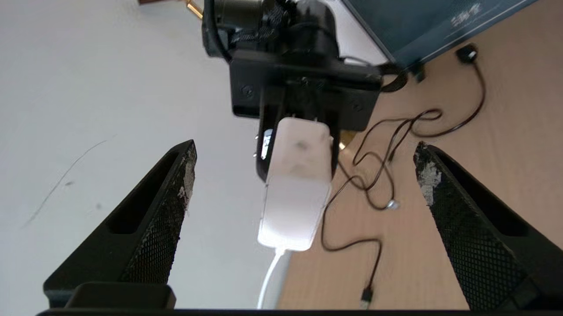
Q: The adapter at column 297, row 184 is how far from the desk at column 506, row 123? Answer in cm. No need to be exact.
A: 41 cm
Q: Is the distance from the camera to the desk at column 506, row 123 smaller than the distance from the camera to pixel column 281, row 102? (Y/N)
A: N
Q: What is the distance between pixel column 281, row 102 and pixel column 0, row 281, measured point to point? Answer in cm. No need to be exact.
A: 40 cm
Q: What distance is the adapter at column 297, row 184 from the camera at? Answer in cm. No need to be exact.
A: 12 cm
